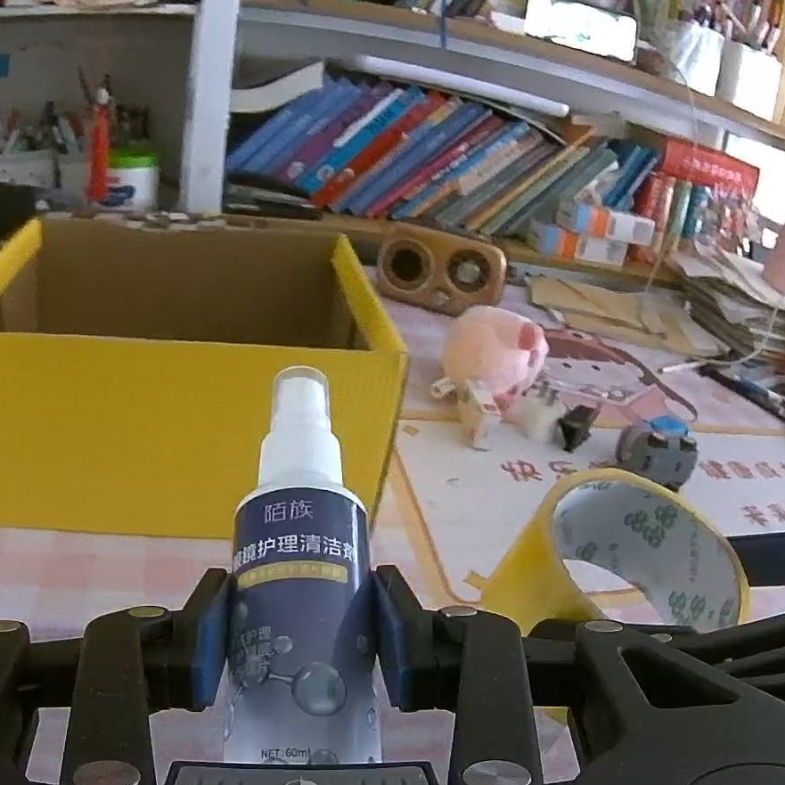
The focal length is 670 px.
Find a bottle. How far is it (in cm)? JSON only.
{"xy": [299, 697], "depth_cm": 11.5}
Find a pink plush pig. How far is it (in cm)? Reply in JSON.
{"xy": [497, 347], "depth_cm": 49.8}
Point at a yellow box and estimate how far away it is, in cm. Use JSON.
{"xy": [102, 372], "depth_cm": 30.0}
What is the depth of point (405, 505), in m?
0.410
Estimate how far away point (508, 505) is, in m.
0.422
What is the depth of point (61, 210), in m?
0.821
